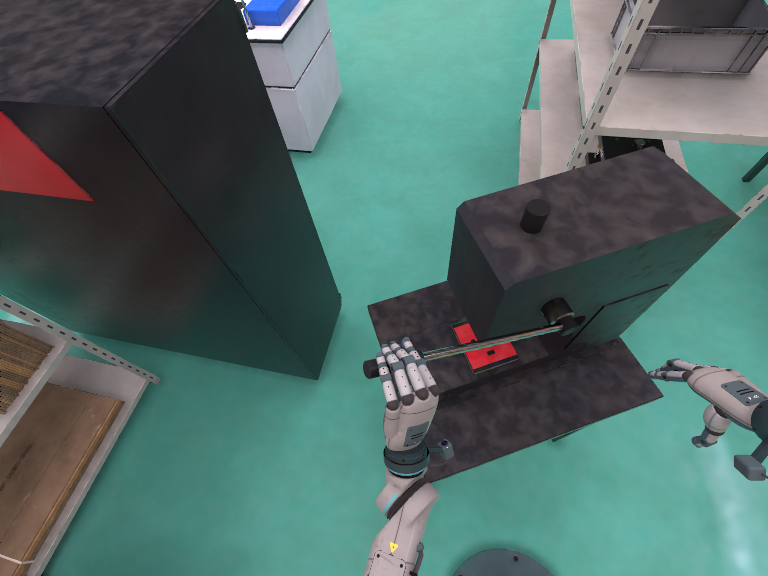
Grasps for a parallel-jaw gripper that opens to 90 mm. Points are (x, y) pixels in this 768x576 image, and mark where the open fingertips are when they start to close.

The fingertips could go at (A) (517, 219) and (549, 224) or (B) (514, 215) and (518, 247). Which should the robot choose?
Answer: A

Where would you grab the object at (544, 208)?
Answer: [[516, 214], [550, 224]]

